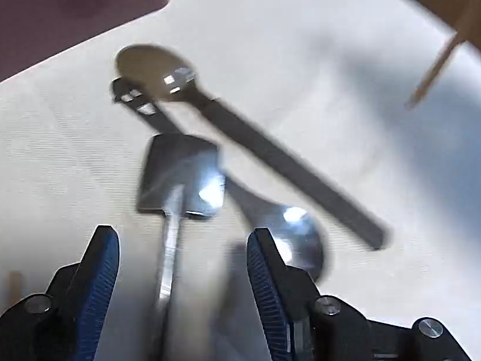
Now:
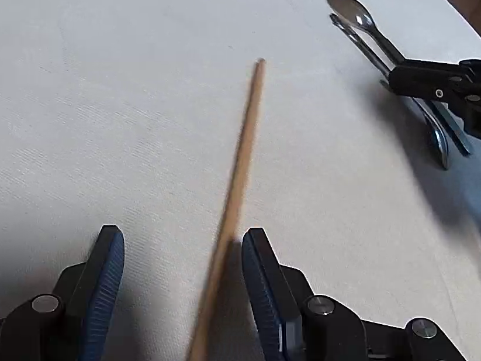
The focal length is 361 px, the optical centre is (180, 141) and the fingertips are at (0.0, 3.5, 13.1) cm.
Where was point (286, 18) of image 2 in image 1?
[49, 150]
